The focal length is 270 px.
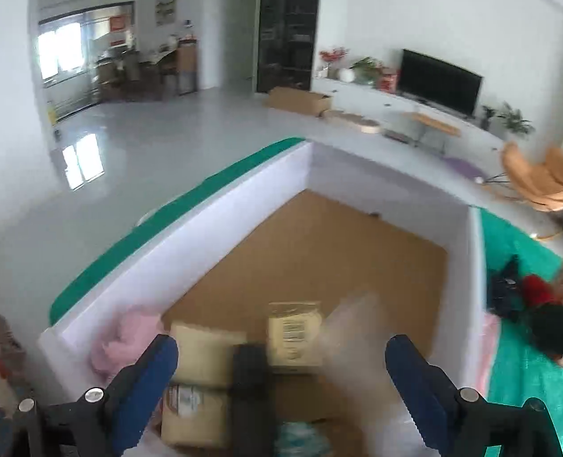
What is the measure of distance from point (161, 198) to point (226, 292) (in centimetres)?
137.2

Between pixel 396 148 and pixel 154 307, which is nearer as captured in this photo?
pixel 154 307

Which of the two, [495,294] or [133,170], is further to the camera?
[133,170]

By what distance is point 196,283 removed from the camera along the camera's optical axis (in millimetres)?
330

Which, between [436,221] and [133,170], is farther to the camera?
[133,170]

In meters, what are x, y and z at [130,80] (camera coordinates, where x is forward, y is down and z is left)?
(3.482, -2.478, 2.390)

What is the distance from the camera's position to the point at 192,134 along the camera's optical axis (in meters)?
2.26

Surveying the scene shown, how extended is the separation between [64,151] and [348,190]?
9.945 feet

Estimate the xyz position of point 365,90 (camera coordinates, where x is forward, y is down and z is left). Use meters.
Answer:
(2.529, -1.472, -0.869)

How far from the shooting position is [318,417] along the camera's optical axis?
0.21 metres

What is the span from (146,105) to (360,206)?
12.565 ft

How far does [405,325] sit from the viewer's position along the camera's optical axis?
300 mm

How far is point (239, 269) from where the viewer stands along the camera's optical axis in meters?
0.35

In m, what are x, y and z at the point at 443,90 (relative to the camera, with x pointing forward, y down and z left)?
(2.165, -1.446, -1.614)

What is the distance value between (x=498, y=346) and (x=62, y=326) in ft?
1.73

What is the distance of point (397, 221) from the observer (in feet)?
1.46

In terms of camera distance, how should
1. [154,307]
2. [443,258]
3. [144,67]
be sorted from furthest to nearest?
[144,67], [443,258], [154,307]

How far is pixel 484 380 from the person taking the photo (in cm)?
21.8

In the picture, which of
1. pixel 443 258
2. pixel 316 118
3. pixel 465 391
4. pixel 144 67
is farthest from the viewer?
pixel 144 67

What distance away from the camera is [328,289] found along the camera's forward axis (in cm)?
33.9

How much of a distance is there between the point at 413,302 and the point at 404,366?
0.914 ft

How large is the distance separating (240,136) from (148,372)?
2328 millimetres

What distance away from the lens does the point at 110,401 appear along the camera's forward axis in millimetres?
58
